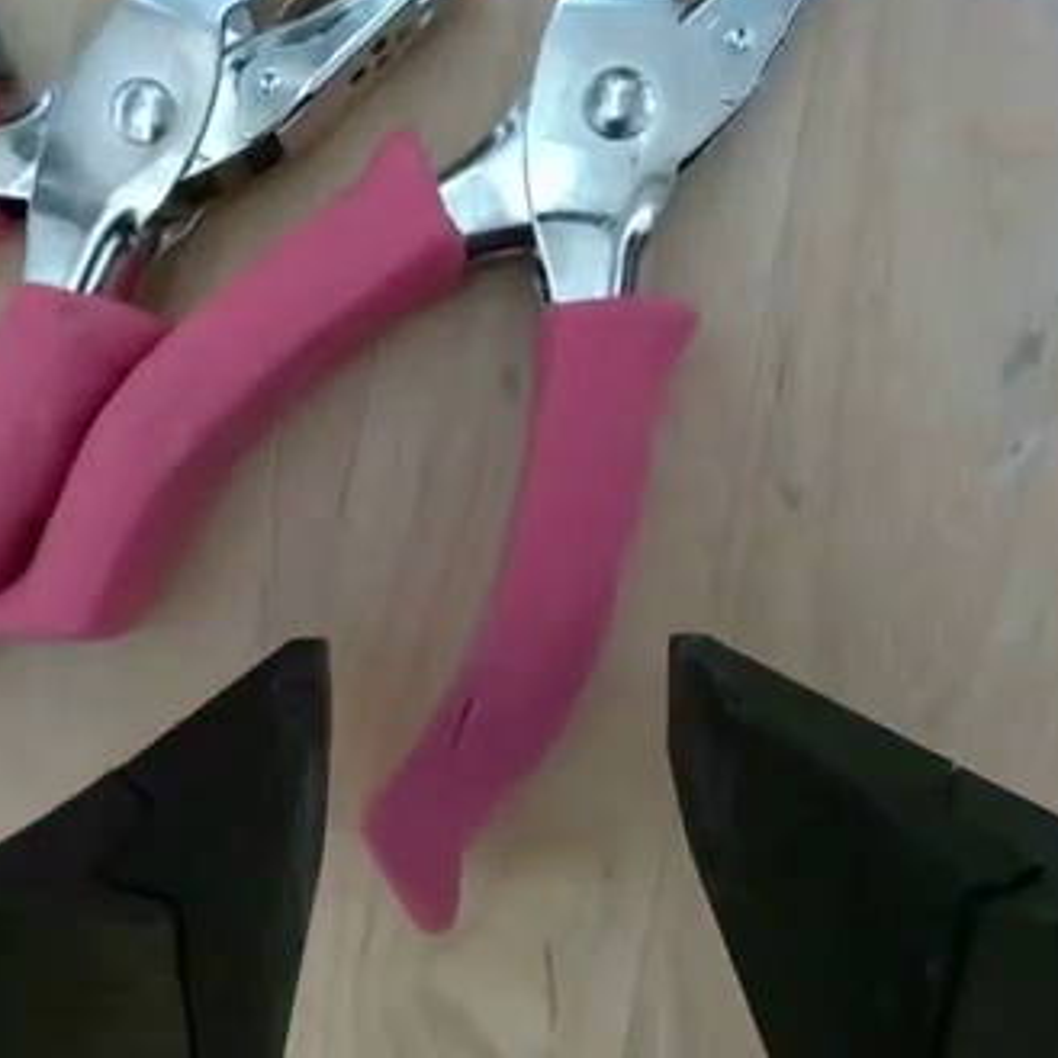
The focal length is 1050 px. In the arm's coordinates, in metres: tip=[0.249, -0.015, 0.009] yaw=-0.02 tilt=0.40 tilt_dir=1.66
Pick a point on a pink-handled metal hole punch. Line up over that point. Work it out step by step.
Pink-handled metal hole punch: at (564, 384)
Going straight down, the gripper lands at: (490, 670)
Gap right in the picture ≈ 0.008 m
Gap up in the picture ≈ 0.030 m
Picture right, in the arm's axes = (cos(yaw), sin(yaw)) = (cos(-0.02), sin(-0.02)) = (1.000, -0.020)
Picture up, in the arm's axes = (-sin(yaw), cos(yaw)) = (0.020, 1.000)
Move = gap right × picture right + gap up × picture up = 0.008 × (1.000, -0.020) + 0.030 × (0.020, 1.000) = (0.009, 0.030) m
Target = tip + move = (0.249, -0.015) + (0.009, 0.030) = (0.258, 0.015) m
Distance to move = √(0.009² + 0.030²) = 0.031 m
Lined up to begin with (within 0.02 m)? 0.031 ≥ 0.02, so no
